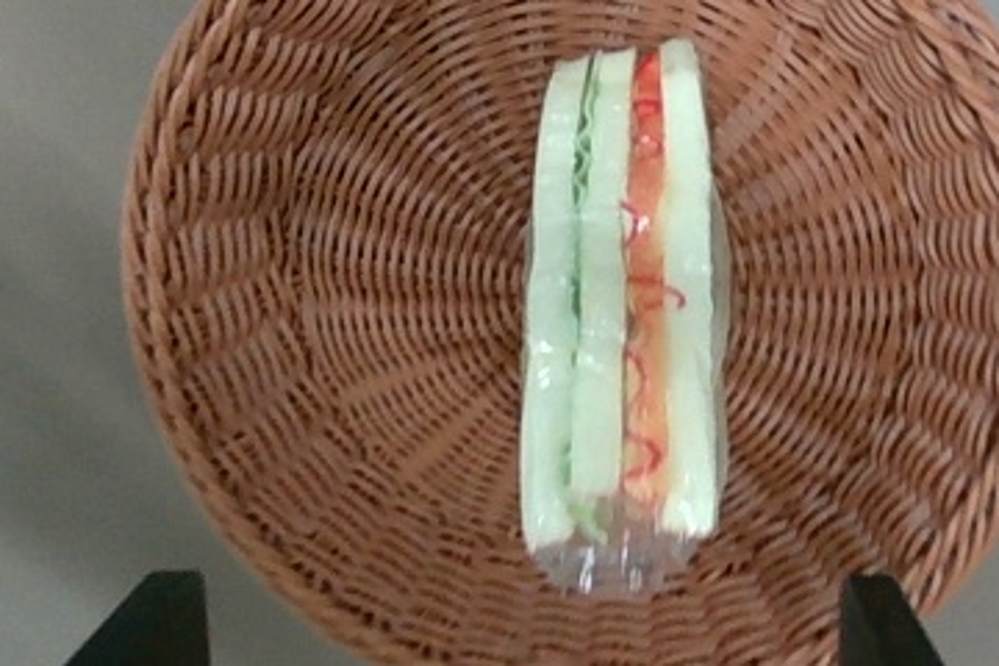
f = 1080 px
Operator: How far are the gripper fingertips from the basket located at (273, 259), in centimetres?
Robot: 24.5 cm
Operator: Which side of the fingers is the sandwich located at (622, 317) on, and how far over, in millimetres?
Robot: Right by 16 mm
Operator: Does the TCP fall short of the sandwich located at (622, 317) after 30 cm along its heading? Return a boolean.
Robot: False
